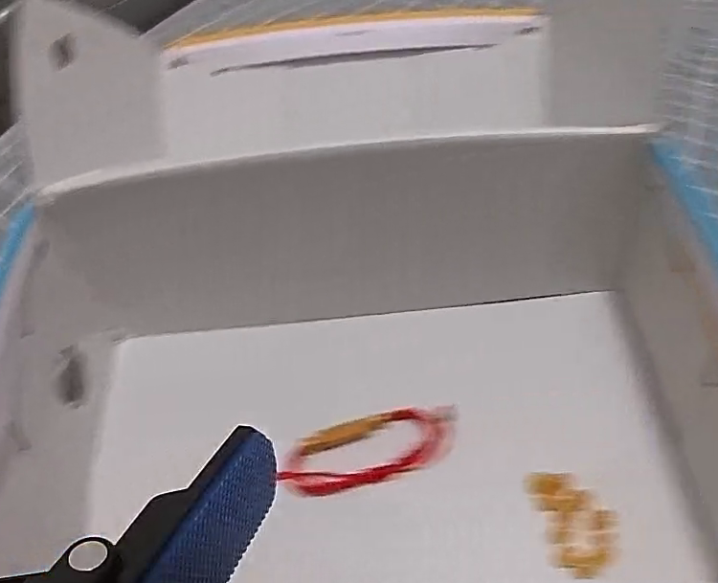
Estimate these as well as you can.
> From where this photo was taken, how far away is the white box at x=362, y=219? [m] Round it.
0.30 meters
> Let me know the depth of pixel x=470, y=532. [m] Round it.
0.26 meters
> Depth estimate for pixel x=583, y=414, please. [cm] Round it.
29 centimeters
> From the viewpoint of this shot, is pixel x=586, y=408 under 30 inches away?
Yep
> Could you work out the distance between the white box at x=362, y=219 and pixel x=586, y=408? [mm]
155 millimeters
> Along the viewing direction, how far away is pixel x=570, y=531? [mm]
250 millimeters
